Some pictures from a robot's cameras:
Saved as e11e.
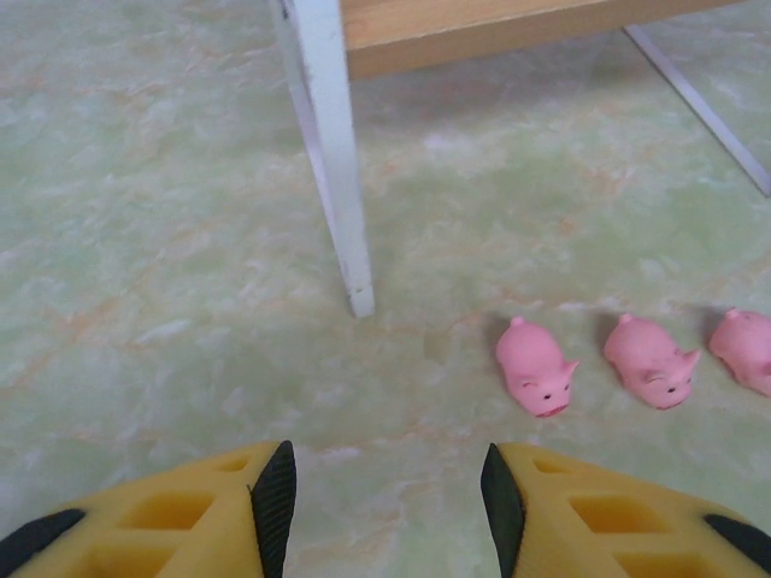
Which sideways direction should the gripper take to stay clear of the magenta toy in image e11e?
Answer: left
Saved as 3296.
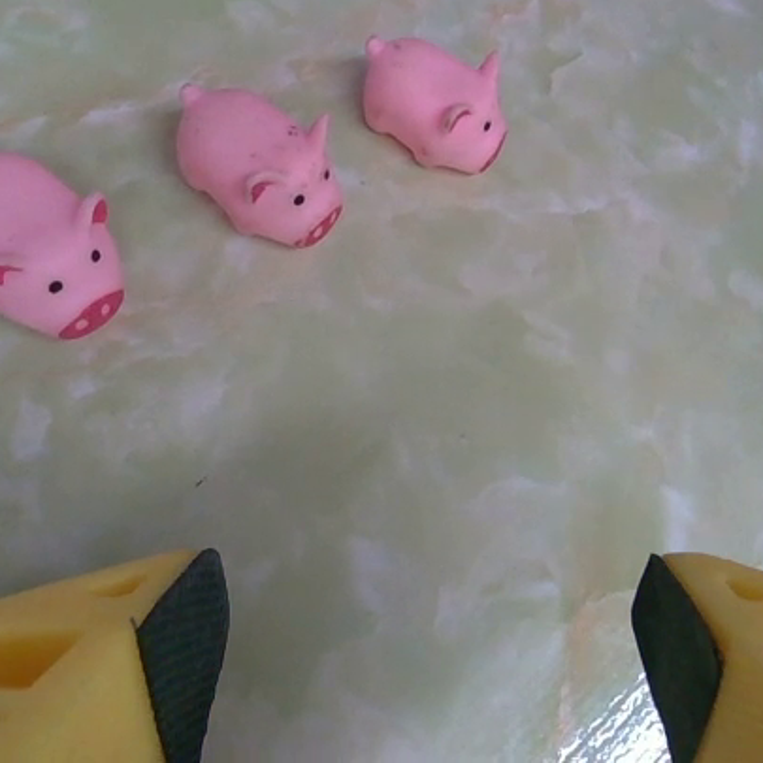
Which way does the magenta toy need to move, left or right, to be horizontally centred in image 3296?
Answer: right
